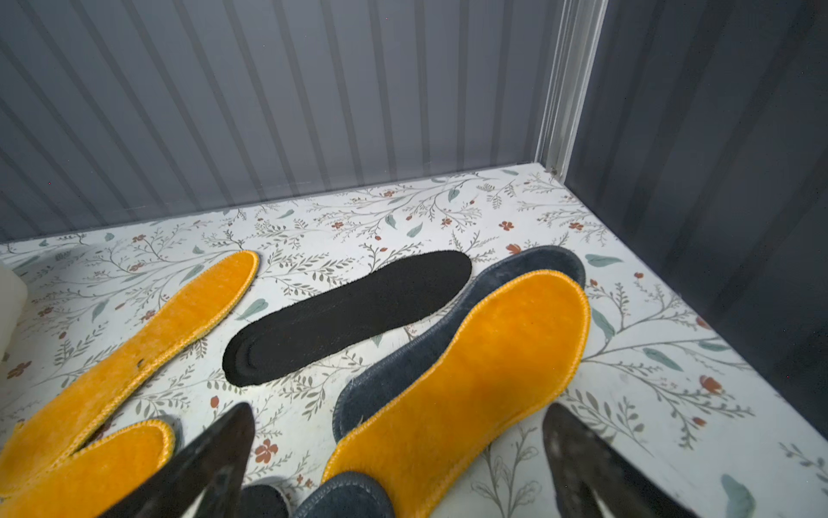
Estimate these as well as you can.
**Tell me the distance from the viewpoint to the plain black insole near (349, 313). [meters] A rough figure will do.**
0.27

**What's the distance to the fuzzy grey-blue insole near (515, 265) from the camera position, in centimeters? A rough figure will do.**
29

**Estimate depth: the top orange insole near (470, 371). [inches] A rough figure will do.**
8

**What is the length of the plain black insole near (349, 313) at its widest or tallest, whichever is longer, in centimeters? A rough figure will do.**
24

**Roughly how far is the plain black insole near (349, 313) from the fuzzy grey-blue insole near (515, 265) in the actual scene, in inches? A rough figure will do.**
7

